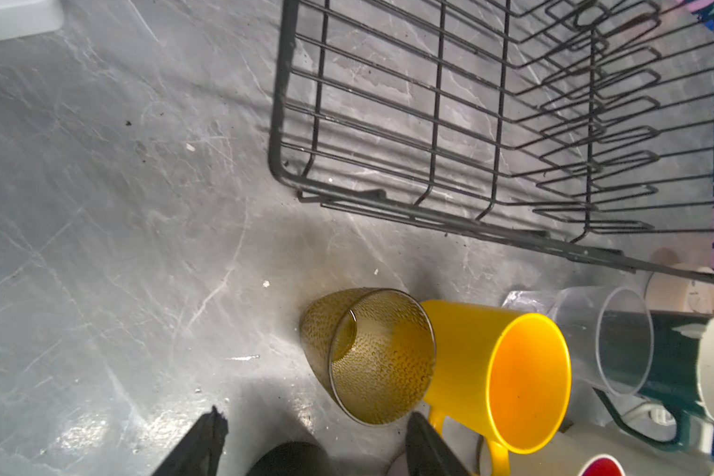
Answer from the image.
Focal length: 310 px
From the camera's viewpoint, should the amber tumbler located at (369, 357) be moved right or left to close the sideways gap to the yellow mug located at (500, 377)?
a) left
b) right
b) right
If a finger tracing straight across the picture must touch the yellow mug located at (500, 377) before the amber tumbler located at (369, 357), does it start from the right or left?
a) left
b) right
b) right
